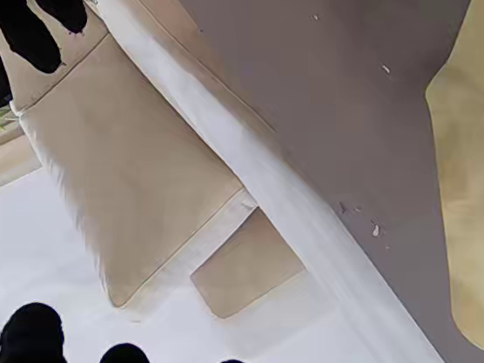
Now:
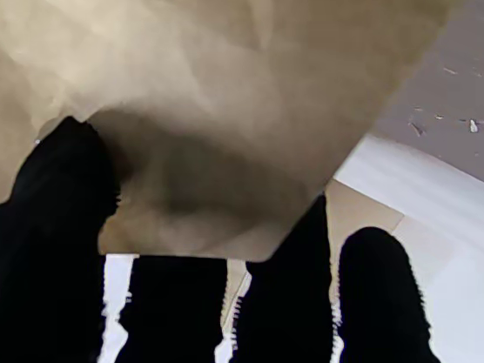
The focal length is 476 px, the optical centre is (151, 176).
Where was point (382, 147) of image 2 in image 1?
[315, 203]
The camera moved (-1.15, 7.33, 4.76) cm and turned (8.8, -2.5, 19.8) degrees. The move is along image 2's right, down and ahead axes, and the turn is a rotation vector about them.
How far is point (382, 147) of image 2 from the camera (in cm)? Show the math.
In image 1: (315, 203)
Lens distortion: small
Without the rotation = (315, 203) rotated by (-8.8, 2.5, -19.8) degrees = (352, 214)
Shift in y = 214 - 147 = 67 px
Pixels from centre = 214 - 176 = 38 px
Depth = (focal length · move down - pixels from centre · move ahead) / shift = (476 · 7.33 - 38 · 4.76) / 67 = (3489.08 - 180.88) / 67 = 3308.2 / 67 = 49.4 cm
